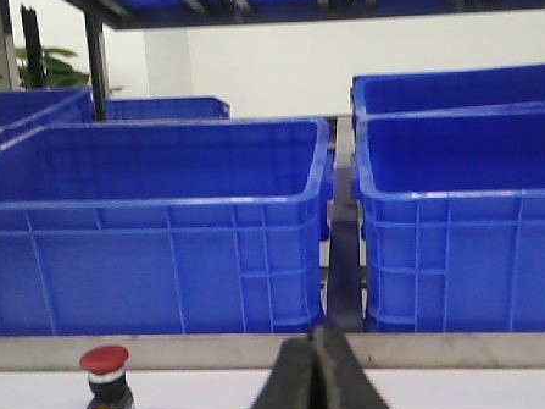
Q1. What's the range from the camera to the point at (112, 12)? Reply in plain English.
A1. In this image, the depth of the point at (112, 12) is roughly 235.8 centimetres.

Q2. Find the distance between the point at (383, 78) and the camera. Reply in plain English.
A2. The estimated depth of the point at (383, 78) from the camera is 110.6 centimetres.

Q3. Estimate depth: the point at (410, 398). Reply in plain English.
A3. In camera coordinates, the point at (410, 398) has a depth of 53.7 centimetres.

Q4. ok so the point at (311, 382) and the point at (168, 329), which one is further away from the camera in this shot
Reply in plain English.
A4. Comparing the point at (311, 382) with the point at (168, 329), the object at greater depth is the point at (168, 329).

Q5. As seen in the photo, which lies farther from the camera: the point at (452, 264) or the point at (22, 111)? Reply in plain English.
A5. Comparing how far the point at (452, 264) and the point at (22, 111) are from the camera, the farther is the point at (22, 111).

